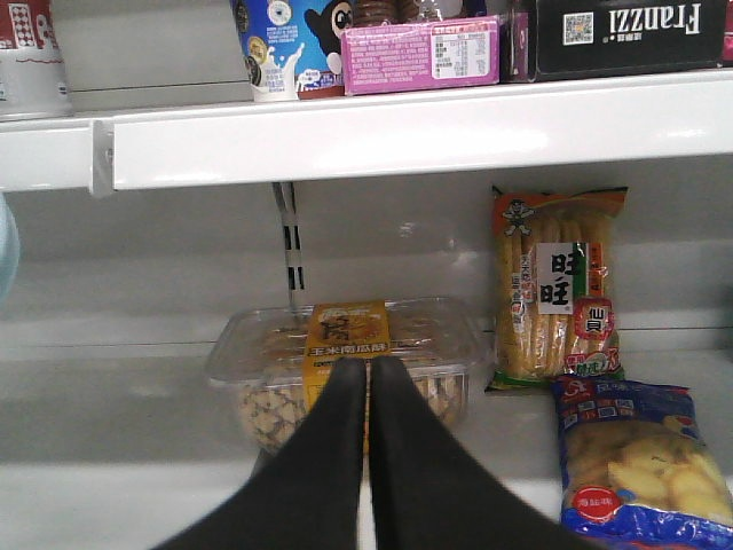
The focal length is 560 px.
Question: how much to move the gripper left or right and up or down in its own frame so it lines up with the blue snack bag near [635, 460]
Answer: 19.6 cm right, 21.4 cm down

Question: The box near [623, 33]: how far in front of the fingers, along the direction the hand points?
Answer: 16.6 cm

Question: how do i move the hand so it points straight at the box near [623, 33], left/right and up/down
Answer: 11.5 cm right, 7.2 cm up

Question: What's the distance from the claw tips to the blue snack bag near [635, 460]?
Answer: 36.7 cm

